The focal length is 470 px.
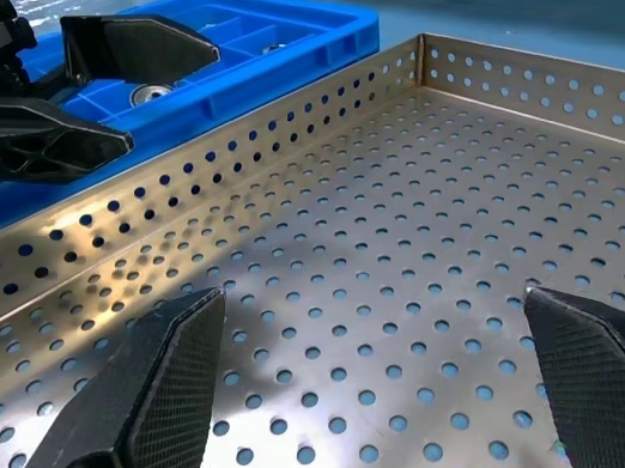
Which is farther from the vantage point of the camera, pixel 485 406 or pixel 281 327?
pixel 281 327

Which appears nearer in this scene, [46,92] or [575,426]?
[575,426]

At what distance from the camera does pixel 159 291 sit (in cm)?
24.8

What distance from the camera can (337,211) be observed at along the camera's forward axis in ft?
0.94

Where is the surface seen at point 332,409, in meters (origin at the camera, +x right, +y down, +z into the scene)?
(0.008, 0.071, 0.187)

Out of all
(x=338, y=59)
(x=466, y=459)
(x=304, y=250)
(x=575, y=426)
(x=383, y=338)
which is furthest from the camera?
(x=338, y=59)

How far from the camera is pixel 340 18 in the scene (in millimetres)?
384

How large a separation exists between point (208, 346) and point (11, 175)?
0.16m

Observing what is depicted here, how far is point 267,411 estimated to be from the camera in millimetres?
189

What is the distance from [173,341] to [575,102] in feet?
1.07

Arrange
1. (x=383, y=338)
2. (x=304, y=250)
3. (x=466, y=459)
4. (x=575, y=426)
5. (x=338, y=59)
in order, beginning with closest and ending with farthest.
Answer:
(x=575, y=426) → (x=466, y=459) → (x=383, y=338) → (x=304, y=250) → (x=338, y=59)

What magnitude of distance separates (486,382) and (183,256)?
0.556 ft

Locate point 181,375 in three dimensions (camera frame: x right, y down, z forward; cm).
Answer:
(-2.1, 2.3, 7.4)

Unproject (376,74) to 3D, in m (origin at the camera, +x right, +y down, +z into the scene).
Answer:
(0.047, -0.118, 0.355)

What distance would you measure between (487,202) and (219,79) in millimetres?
181

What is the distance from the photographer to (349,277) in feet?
0.79

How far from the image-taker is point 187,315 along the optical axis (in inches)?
3.29

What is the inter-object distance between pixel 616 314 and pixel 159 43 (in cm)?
20.9

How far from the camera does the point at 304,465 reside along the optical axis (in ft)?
0.56

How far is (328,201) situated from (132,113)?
12.6 centimetres

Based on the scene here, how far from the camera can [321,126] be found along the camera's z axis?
0.34 meters

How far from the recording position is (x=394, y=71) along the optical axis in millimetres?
365

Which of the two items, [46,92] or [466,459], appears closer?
[466,459]
